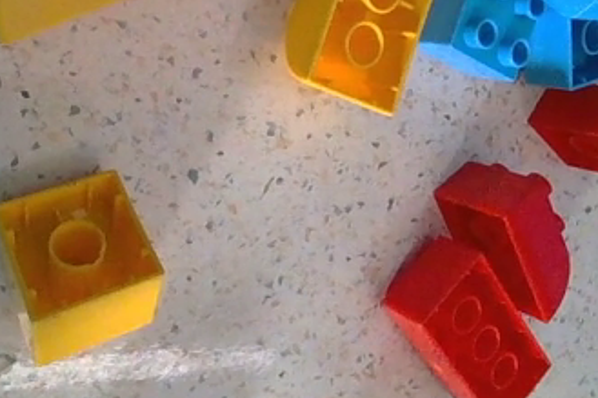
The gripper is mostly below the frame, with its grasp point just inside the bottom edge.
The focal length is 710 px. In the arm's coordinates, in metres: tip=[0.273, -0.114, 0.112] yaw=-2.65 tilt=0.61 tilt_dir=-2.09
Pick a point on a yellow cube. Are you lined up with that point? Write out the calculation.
Yellow cube: at (77, 262)
Spot straight below the gripper: (70, 218)
Gap right in the picture ≈ 0.001 m
Gap up in the picture ≈ -0.011 m
Picture right, in the arm's axes = (cos(yaw), sin(yaw)) = (cos(-2.65), sin(-2.65)) = (-0.882, -0.472)
Picture up, in the arm's axes = (-sin(yaw), cos(yaw)) = (0.472, -0.882)
Move = gap right · picture right + gap up · picture up = 0.001 · (-0.882, -0.472) + (-0.011) · (0.472, -0.882) = (-0.006, 0.009) m
Goal = tip + move = (0.273, -0.114) + (-0.006, 0.009) = (0.267, -0.105) m
Distance to move = √((-0.006)² + 0.009²) = 0.011 m
Lined up (within 0.02 m)? 0.011 < 0.02, so yes
